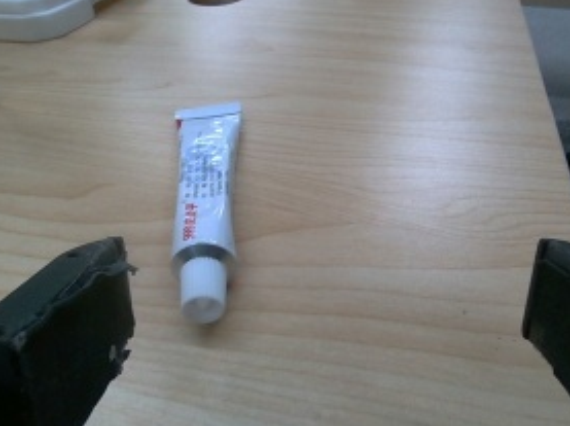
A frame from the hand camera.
Depth from the camera, the white ointment tube as reference: is the white screw cap located at (202, 272) farther or closer?
(1) closer (2) farther
(1)
To reach the white ointment tube in this image, which way should the white screw cap located at (202, 272) go vertically?
(1) up (2) down
(1)
Would the robot find the white screw cap located at (202, 272) narrow enough for its fingers, which open to 3 centimetres?
(1) Yes (2) No
(1)
